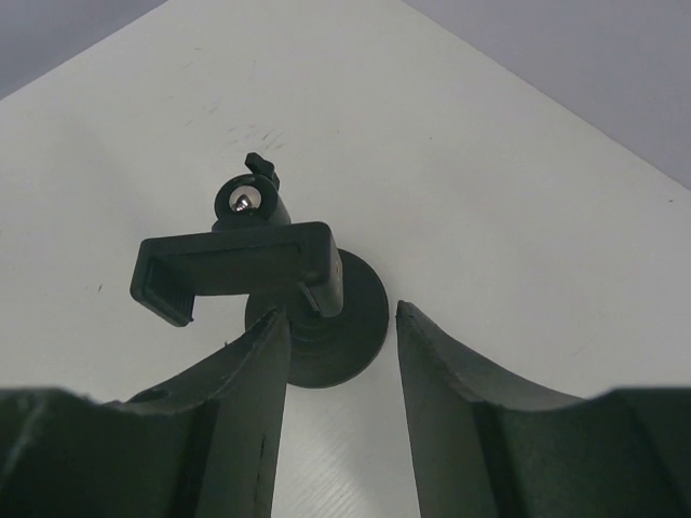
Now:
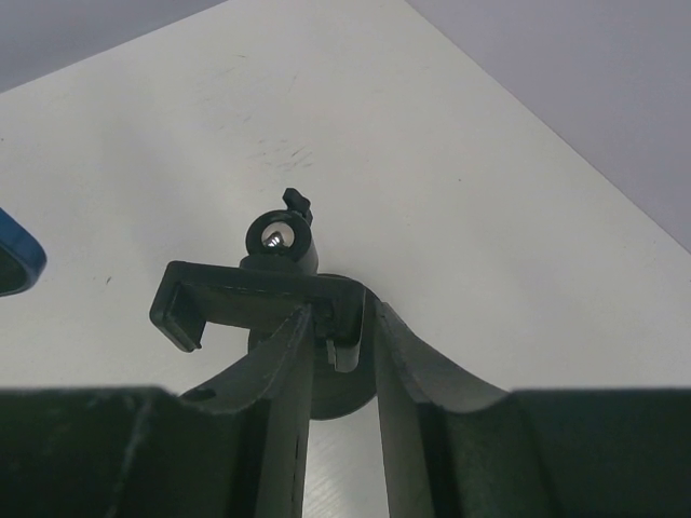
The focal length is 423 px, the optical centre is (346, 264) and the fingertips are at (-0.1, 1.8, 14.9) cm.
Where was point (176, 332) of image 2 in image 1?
[161, 306]
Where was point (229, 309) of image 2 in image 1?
[208, 275]
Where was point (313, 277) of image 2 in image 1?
[280, 226]
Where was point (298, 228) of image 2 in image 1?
[264, 189]
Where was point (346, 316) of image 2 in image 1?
[315, 257]
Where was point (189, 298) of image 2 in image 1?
[167, 271]
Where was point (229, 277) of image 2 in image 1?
[201, 243]
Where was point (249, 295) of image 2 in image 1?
[221, 254]
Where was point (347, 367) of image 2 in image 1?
[331, 309]
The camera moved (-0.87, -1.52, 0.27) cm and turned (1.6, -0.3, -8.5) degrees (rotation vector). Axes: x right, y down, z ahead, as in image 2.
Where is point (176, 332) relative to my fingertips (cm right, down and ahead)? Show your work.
Same point in image 1: (161, 306)
Lens distortion: small
Without the rotation = (161, 306) rotated by (-1.6, 0.3, 8.5) degrees = (158, 290)
Disparity in y = 290 - 332 = -42 px
Pixels from centre = 290 - 264 = 26 px
Depth = (focal length * move down - pixels from centre * move ahead) / disparity = (423 * (-1.52) - 26 * 0.27) / (-42) = (-642.96 - 7.02) / (-42) = -649.98 / (-42) = 15.5 cm
Right of the camera = (x - centre x) * depth / focal length = (176 - 346) * 15.5 / 423 = -6.2 cm
Down from the camera = (y - centre y) * depth / focal length = (332 - 264) * 15.5 / 423 = 2.5 cm
Offset = (right, down, depth) - fingertips = (-6.2, 2.5, 15.5) - (-0.1, 1.8, 14.9) = (-6.1, 0.7, 0.6) cm
Would closing now pinch that exact spot? no
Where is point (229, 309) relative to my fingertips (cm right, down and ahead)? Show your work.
Same point in image 1: (208, 275)
Lens distortion: small
Without the rotation = (208, 275) rotated by (-1.6, 0.3, 8.5) degrees = (209, 266)
Disparity in y = 266 - 309 = -43 px
Pixels from centre = 266 - 264 = 2 px
Depth = (focal length * move down - pixels from centre * move ahead) / disparity = (423 * (-1.52) - 2 * 0.27) / (-43) = (-642.96 - 0.54) / (-43) = -643.5 / (-43) = 15.0 cm
Right of the camera = (x - centre x) * depth / focal length = (229 - 346) * 15.0 / 423 = -4.1 cm
Down from the camera = (y - centre y) * depth / focal length = (309 - 264) * 15.0 / 423 = 1.6 cm
Offset = (right, down, depth) - fingertips = (-4.1, 1.6, 15.0) - (-0.1, 1.8, 14.9) = (-4.0, -0.2, 0.1) cm
Would closing now pinch that exact spot? maybe
